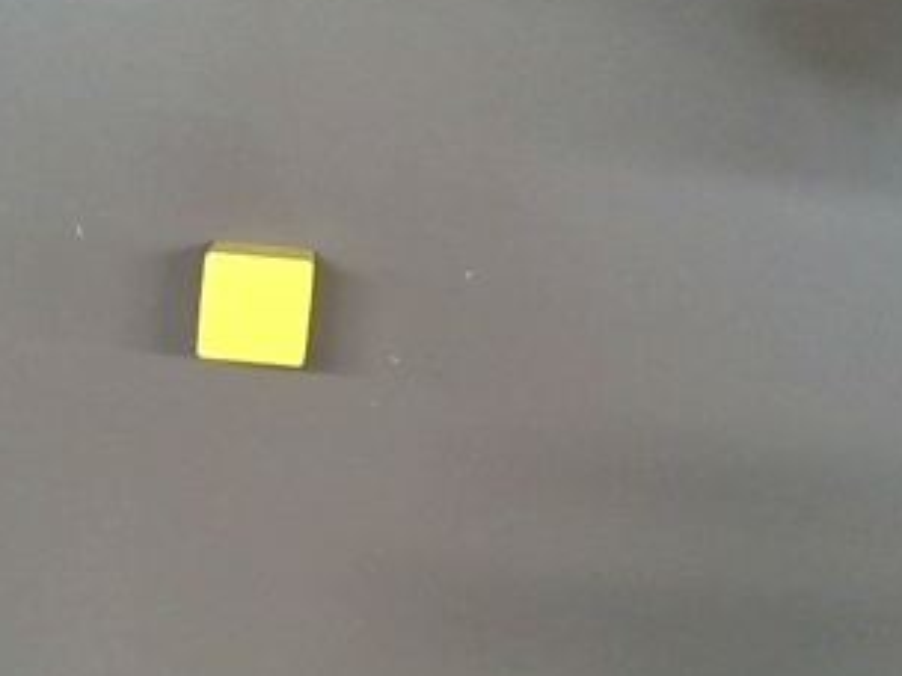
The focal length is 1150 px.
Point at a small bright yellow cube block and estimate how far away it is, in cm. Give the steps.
Pixel: (256, 289)
Opposite edges: (250, 363), (261, 248)
Span in the image = √((261 - 250)² + (363 - 248)²) = 116 px
Real span ≈ 5.3 cm
Distance = focal length × real span / span in the image = 1150 × 5.3 / 116 = 52.5 cm
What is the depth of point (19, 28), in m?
0.55
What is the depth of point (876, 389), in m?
0.57
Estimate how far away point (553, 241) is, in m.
0.56
